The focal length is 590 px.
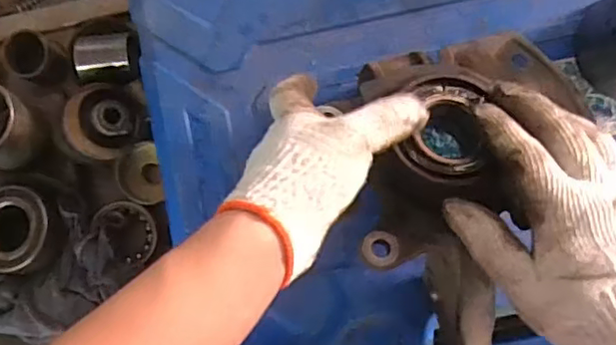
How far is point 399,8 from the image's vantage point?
0.49 metres

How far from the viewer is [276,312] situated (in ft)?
1.53

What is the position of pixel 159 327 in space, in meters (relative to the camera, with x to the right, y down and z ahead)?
(-0.068, 0.071, 0.263)

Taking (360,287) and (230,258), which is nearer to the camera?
(230,258)

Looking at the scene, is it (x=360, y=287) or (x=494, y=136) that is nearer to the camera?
(x=494, y=136)

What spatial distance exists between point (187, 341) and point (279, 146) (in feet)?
0.38

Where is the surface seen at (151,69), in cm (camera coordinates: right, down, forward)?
(-12.9, -8.5, 48.1)

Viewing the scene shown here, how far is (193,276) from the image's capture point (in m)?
0.27

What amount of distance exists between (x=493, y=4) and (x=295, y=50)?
0.17 metres

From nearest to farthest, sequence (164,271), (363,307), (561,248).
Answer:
(164,271)
(561,248)
(363,307)

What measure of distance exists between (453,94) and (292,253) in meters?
0.16

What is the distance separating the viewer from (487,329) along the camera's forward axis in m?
0.42

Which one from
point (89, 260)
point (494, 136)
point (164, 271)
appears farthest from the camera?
point (89, 260)

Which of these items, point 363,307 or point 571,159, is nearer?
point 571,159

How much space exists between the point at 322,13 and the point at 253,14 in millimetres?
58

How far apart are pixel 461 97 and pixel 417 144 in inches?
1.83

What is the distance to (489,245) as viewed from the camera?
338 mm

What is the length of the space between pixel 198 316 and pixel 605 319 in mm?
205

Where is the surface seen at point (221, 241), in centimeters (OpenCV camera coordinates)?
(-4.3, 3.4, 28.4)

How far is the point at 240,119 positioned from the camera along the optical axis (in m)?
0.48

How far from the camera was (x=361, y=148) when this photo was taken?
12.60 inches

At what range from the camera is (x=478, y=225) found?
0.34 m

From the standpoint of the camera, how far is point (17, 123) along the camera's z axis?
1.649 feet
